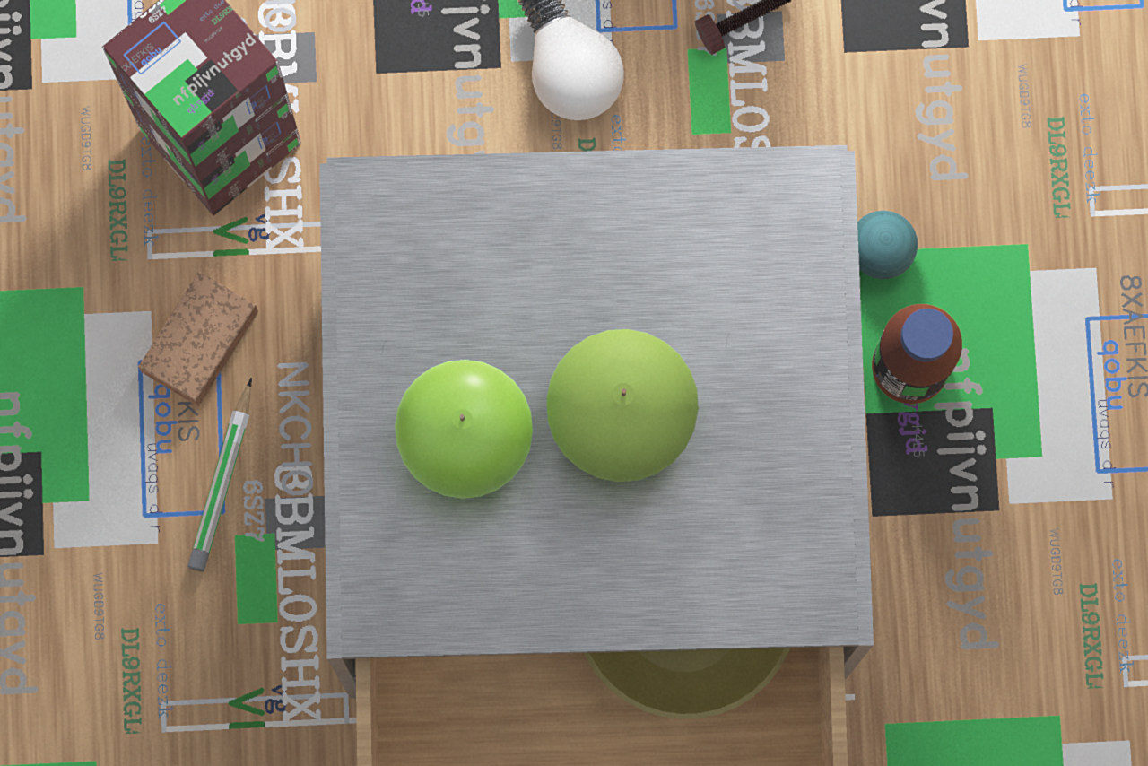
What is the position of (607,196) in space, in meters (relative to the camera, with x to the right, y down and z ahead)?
(0.019, -0.105, 2.195)

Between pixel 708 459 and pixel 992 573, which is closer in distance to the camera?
pixel 708 459

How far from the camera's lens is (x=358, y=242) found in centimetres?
218.9

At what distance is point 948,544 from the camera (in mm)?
2416

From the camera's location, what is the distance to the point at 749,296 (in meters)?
2.19

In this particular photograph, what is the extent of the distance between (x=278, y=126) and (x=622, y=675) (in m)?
0.41

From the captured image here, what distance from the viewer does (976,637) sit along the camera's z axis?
240.6 centimetres

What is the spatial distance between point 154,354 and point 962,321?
19.78 inches

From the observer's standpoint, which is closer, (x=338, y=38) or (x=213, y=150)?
(x=213, y=150)

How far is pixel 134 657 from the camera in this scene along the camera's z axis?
2.40 metres

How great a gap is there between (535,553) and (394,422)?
0.353 feet

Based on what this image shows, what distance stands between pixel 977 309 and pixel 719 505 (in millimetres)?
343

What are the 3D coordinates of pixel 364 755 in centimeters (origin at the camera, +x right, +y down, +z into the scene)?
(-11.6, 20.7, 217.3)

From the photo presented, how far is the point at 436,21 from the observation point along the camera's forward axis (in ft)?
8.10

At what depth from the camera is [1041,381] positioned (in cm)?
243.3

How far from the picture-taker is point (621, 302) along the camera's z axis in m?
2.19

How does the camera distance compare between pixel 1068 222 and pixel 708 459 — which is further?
pixel 1068 222
